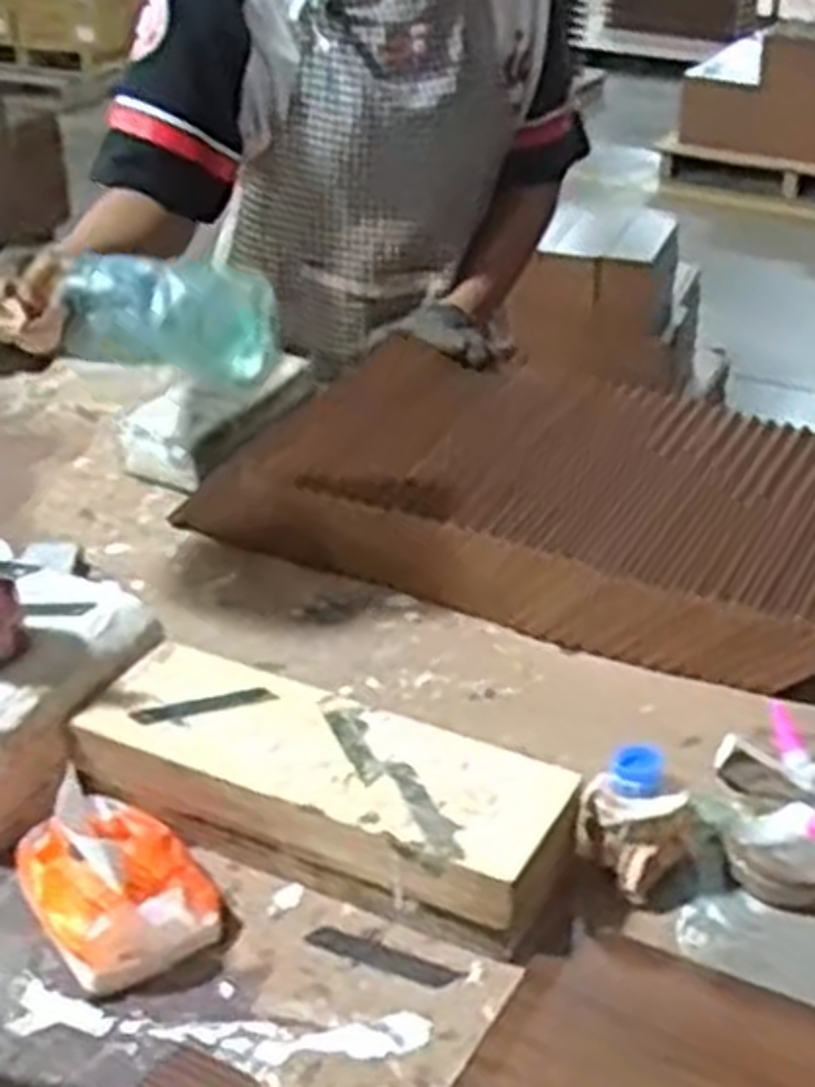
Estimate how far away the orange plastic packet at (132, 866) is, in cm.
84.4
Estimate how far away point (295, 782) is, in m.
0.869
